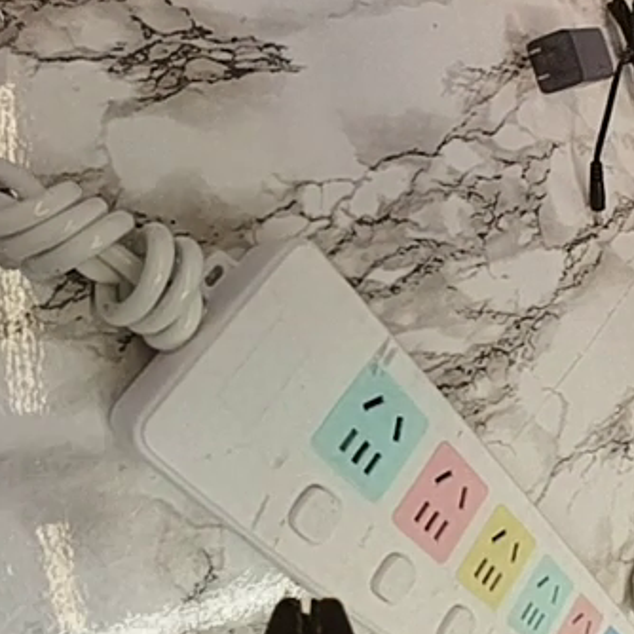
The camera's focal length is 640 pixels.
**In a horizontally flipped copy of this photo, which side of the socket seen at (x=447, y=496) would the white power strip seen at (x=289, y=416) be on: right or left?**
Right

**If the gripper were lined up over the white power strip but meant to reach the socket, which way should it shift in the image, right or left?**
Right

